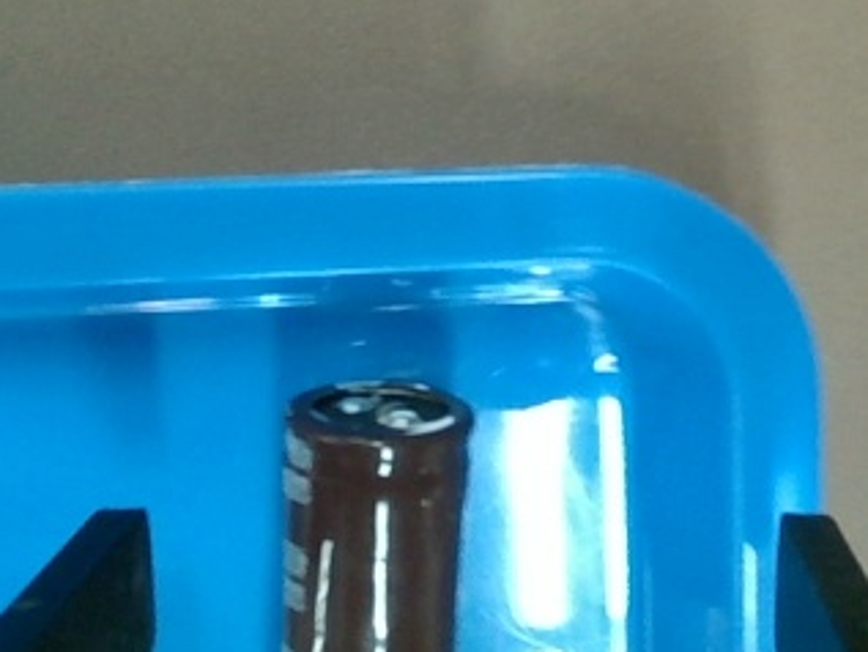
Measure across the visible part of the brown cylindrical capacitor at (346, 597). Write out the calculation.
True span ≈ 2.5 cm
Edges: (284, 594), (453, 604)
Span in pixels = √((453 - 284)² + (604 - 594)²) = 169 px
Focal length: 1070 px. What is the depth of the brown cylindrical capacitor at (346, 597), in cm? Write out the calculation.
Depth = focal length × true span / span in pixels = 1070 × 2.5 / 169 = 15.8 cm
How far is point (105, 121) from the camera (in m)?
0.173
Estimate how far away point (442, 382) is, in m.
0.181
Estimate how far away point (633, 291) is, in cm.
16.1
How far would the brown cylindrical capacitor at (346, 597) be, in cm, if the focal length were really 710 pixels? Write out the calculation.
Depth = focal length × true span / span in pixels = 710 × 2.5 / 169 = 10.5 cm
